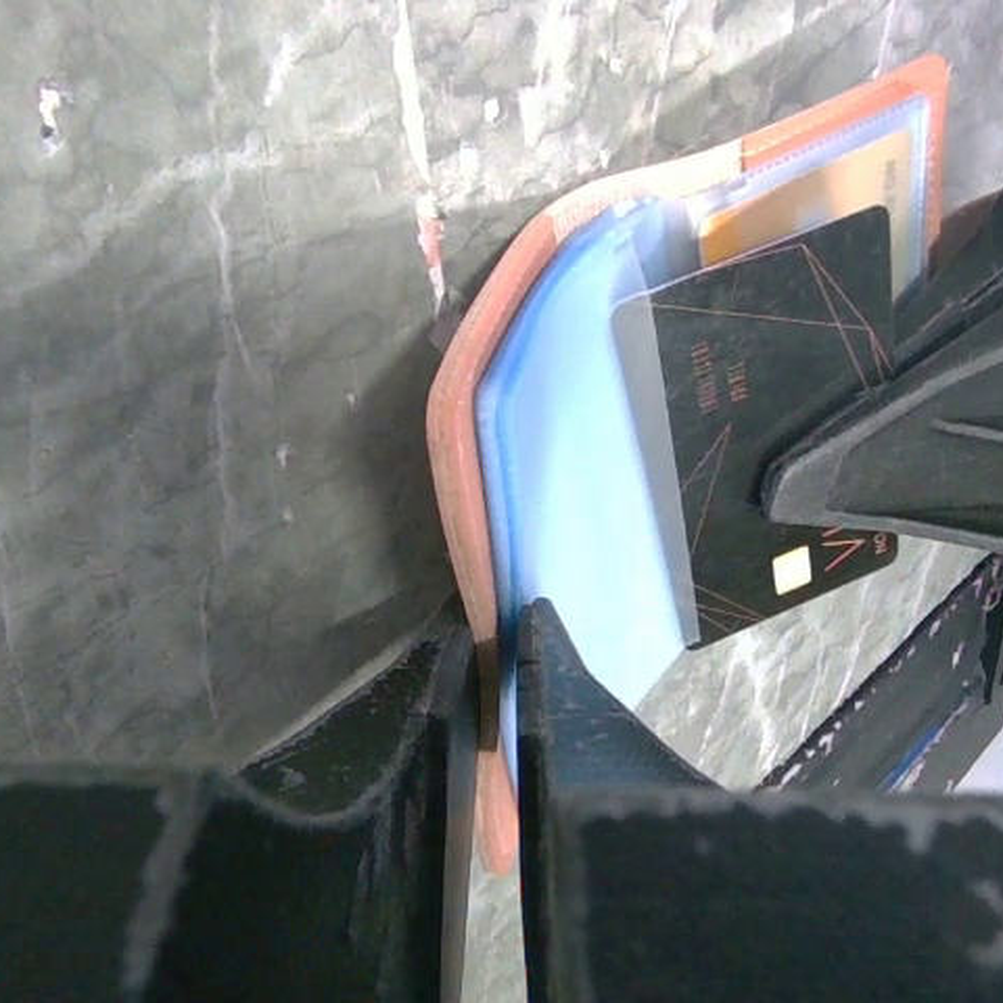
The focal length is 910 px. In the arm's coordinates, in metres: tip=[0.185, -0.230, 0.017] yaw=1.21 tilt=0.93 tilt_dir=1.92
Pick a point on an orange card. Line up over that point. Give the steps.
Orange card: at (792, 199)
Where the gripper would land: (446, 587)
Offset right in the picture ~ 0.068 m
Offset up in the picture ~ 0.065 m
Picture right, in the arm's axes = (cos(yaw), sin(yaw)) = (cos(1.21), sin(1.21)) = (0.353, 0.936)
Picture up, in the arm's axes = (-sin(yaw), cos(yaw)) = (-0.936, 0.353)
Move = offset right * picture right + offset up * picture up = 0.068 * (0.353, 0.936) + 0.065 * (-0.936, 0.353) = (-0.037, 0.087) m
Goal = tip + move = (0.185, -0.230) + (-0.037, 0.087) = (0.148, -0.143) m
Distance to move = sqrt((-0.037)**2 + 0.087**2) = 0.095 m
Already lined up (within 0.02 m)? 0.095 >= 0.02, so no
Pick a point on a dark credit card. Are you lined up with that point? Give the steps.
Dark credit card: at (763, 418)
Where the gripper would land: (446, 587)
Offset right in the picture ~ 0.060 m
Offset up in the picture ~ 0.025 m
Picture right, in the arm's axes = (cos(yaw), sin(yaw)) = (cos(1.21), sin(1.21)) = (0.353, 0.936)
Picture up, in the arm's axes = (-sin(yaw), cos(yaw)) = (-0.936, 0.353)
Move = offset right * picture right + offset up * picture up = 0.060 * (0.353, 0.936) + 0.025 * (-0.936, 0.353) = (-0.002, 0.065) m
Goal = tip + move = (0.185, -0.230) + (-0.002, 0.065) = (0.183, -0.165) m
Distance to move = sqrt((-0.002)**2 + 0.065**2) = 0.065 m
Lined up (within 0.02 m)? 0.065 >= 0.02, so no
